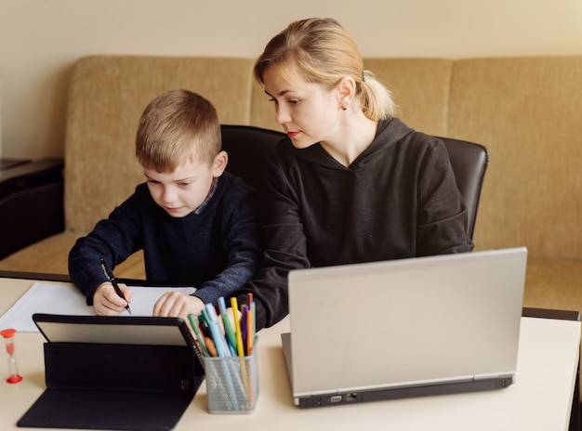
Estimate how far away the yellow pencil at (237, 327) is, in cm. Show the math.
Opposite edges: (233, 297), (242, 356)
Real size across the view ~ 7.9 cm
Size in the image = sqrt((242 - 233)**2 + (356 - 297)**2) = 60 px
Focal length ~ 750 px
Depth = focal length * real size / size in the image = 750 * 7.9 / 60 = 98.8 cm
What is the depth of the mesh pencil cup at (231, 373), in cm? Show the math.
Opposite edges: (255, 337), (255, 406)
Real size across the view ~ 9.2 cm
Size in the image = 406 - 337 = 69 px
Depth = focal length * real size / size in the image = 750 * 9.2 / 69 = 100.0 cm
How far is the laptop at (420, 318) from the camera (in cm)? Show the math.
Opposite edges: (282, 338), (522, 314)
Real size across the view ~ 31.2 cm
Size in the image = sqrt((522 - 282)**2 + (338 - 314)**2) = 241 px
Depth = focal length * real size / size in the image = 750 * 31.2 / 241 = 97.1 cm
